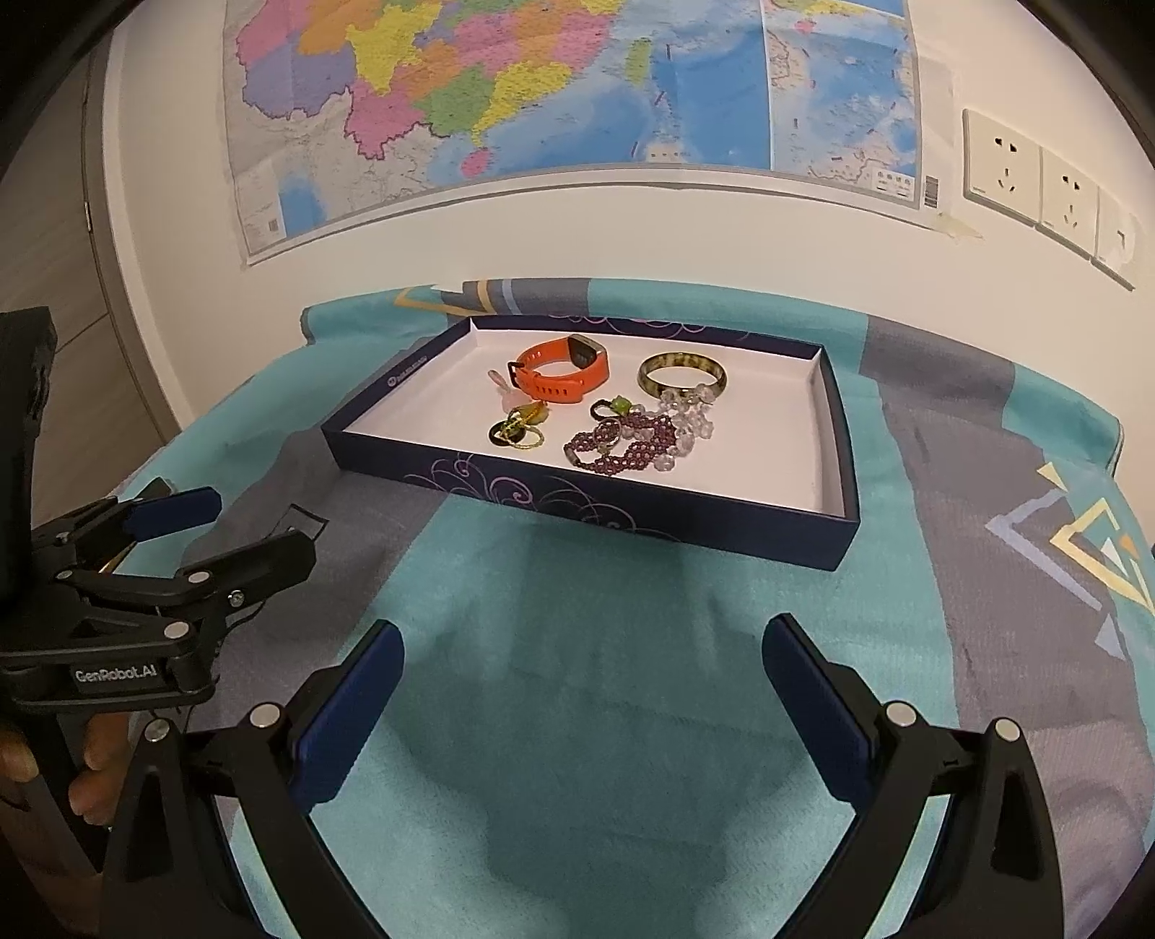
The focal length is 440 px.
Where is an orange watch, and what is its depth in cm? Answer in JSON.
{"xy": [563, 389], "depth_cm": 27.6}
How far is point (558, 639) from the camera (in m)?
0.163
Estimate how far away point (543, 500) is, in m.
0.207
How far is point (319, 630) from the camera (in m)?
0.170
